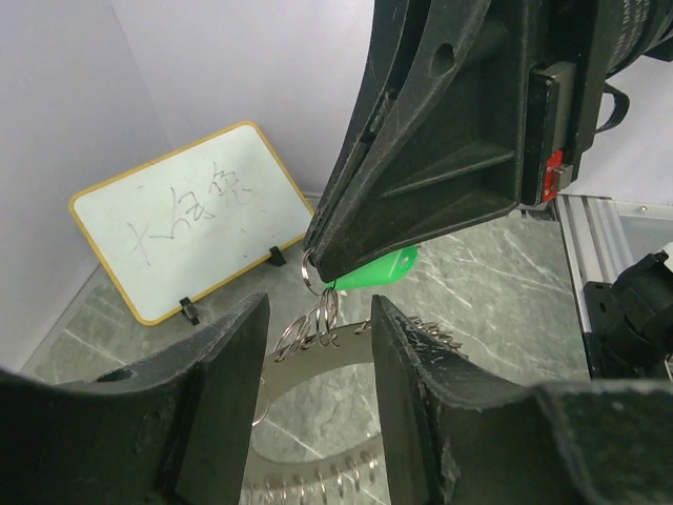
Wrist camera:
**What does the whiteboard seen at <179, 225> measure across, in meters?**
roughly 0.21 meters

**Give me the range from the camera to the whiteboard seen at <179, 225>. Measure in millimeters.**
The camera is 594 millimeters from the whiteboard seen at <179, 225>.

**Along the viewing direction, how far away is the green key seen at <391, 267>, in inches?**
Maybe 7 inches.

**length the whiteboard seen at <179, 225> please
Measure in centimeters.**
I'd guess 30 centimeters.

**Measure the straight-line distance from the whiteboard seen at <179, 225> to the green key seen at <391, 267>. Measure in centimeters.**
Roughly 49 centimeters in a straight line.

